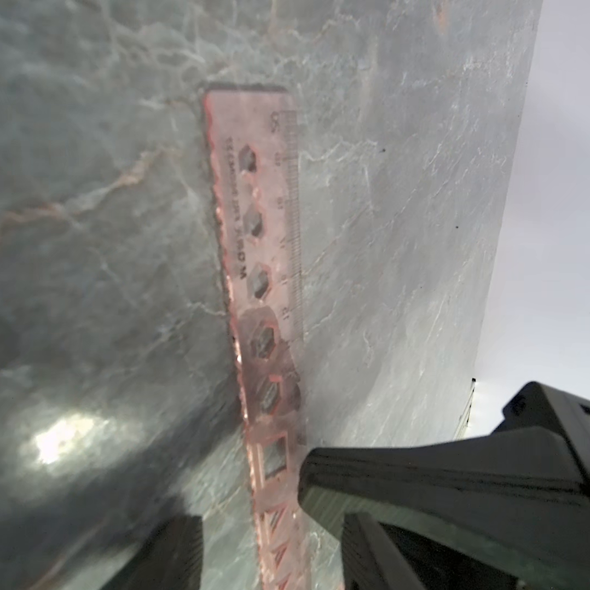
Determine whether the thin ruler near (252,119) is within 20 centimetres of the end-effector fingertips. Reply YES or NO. YES
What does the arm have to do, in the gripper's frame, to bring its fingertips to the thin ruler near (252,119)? left by 0.3 centimetres / up by 8.9 centimetres / forward by 3.5 centimetres
